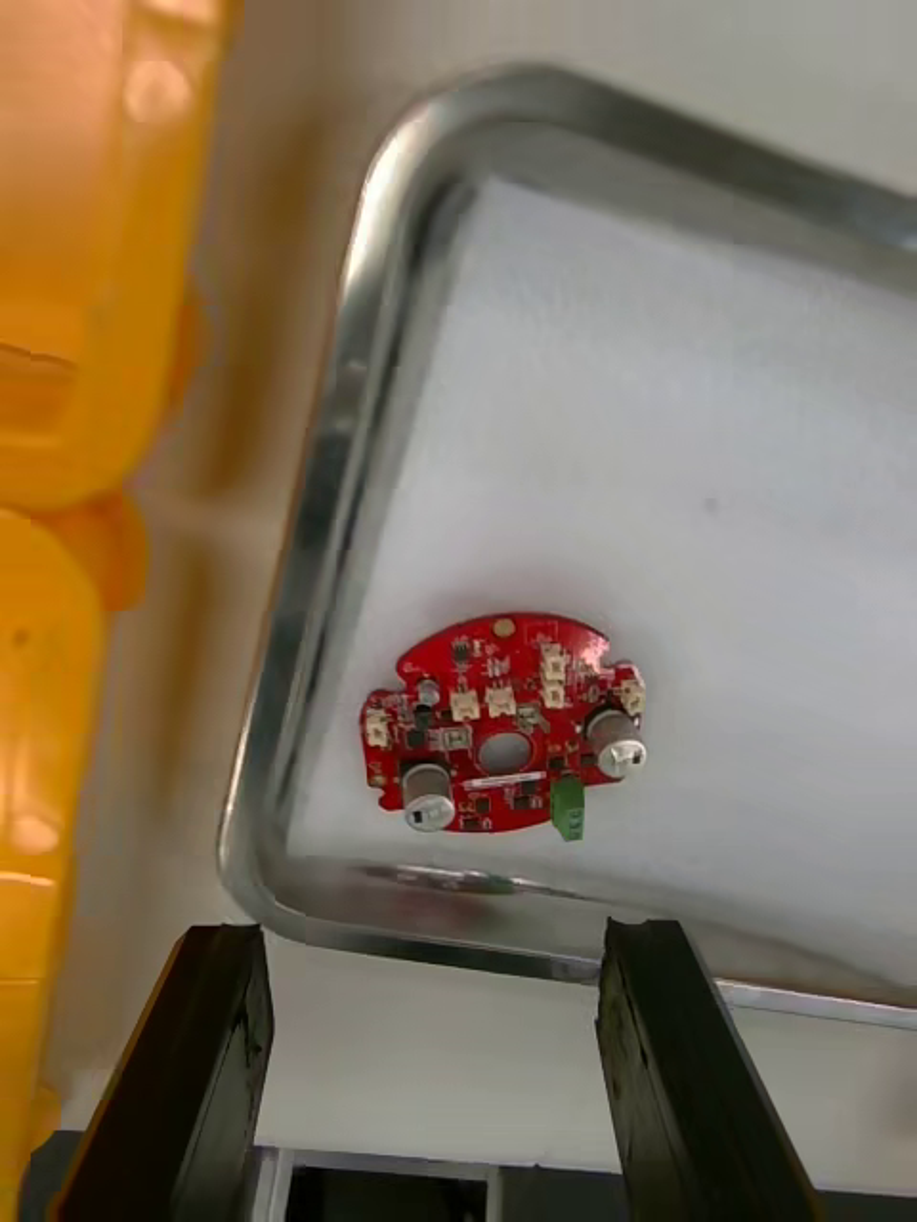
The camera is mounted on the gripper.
The round red circuit board located at <501, 726> measures 3.4 inches across.
The camera is separated from the round red circuit board located at <501, 726> by 9.5 inches.
The estimated depth of the metal tray located at <318, 629> from the camera is 8.9 inches.
